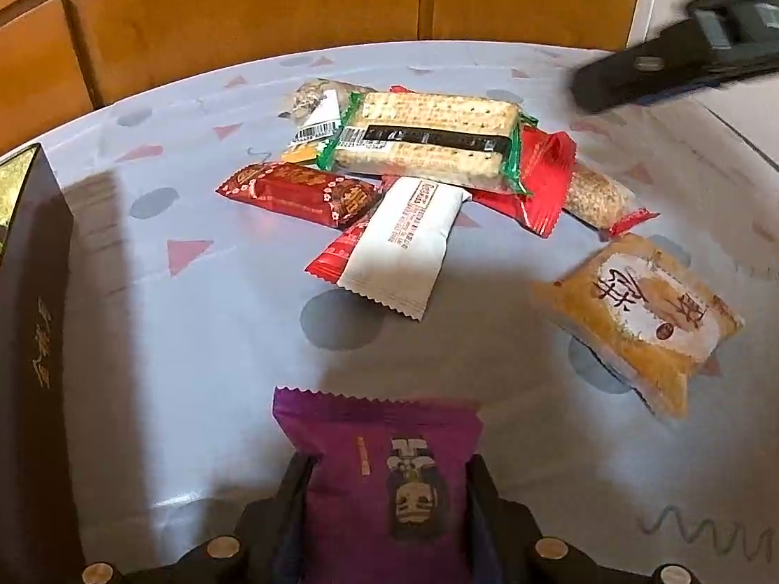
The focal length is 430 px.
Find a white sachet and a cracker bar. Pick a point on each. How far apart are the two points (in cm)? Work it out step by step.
White sachet: pixel (403, 244), depth ~ 16.9 cm
Cracker bar: pixel (431, 138), depth ~ 18.6 cm
Offset in the image plane ~ 5.9 cm
Depth offset = 18.6 - 16.9 = 1.7 cm
Total distance = sqrt(offset in the image plane**2 + depth offset**2) = sqrt(5.9**2 + 1.7**2) = 6.1 cm
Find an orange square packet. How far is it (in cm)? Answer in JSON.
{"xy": [641, 317], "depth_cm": 13.2}
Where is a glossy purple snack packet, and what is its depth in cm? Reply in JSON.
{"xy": [389, 494], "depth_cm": 9.6}
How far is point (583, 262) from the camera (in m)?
0.185
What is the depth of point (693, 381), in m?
0.145
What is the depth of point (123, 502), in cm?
11.3
